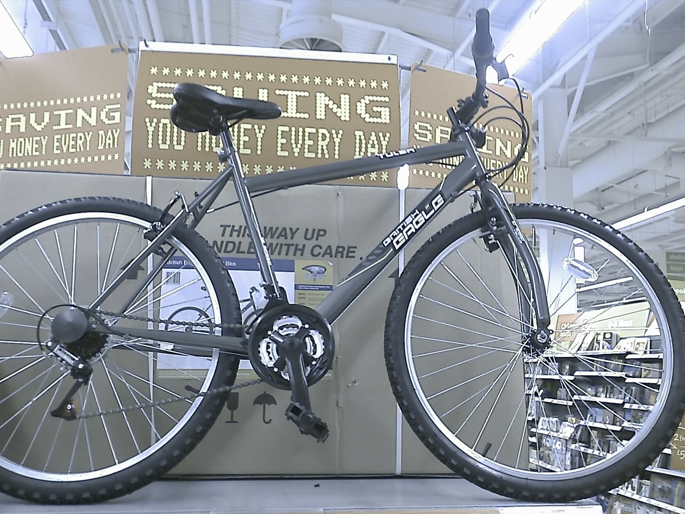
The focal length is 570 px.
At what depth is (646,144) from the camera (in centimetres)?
711

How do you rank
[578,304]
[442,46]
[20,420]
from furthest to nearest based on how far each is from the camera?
1. [578,304]
2. [442,46]
3. [20,420]

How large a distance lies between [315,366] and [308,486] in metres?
0.29

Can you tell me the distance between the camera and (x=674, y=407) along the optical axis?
115 centimetres

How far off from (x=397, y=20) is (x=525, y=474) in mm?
4513

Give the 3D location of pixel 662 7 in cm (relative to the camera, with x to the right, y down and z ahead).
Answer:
(268, -209, 482)

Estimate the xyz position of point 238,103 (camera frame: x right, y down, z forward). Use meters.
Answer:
(-0.22, -0.33, 1.22)

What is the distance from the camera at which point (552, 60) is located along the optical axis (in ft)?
18.0

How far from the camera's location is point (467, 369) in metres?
1.46

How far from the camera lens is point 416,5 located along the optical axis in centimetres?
509

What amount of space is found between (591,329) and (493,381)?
1.14 feet

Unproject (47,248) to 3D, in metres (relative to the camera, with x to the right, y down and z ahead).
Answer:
(-0.72, -0.02, 1.41)

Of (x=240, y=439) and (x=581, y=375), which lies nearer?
(x=240, y=439)

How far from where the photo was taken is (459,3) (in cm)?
492

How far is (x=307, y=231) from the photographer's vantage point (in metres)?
1.47

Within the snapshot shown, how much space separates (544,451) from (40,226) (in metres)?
4.31

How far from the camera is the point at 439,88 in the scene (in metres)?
1.77

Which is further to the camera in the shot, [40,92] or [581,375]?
[581,375]

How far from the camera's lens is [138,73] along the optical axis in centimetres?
160

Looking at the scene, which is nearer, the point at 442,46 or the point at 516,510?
the point at 516,510

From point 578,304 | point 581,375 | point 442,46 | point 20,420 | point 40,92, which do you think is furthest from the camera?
point 578,304

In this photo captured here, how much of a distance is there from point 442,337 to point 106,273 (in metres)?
0.84

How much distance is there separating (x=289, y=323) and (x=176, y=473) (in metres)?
0.48
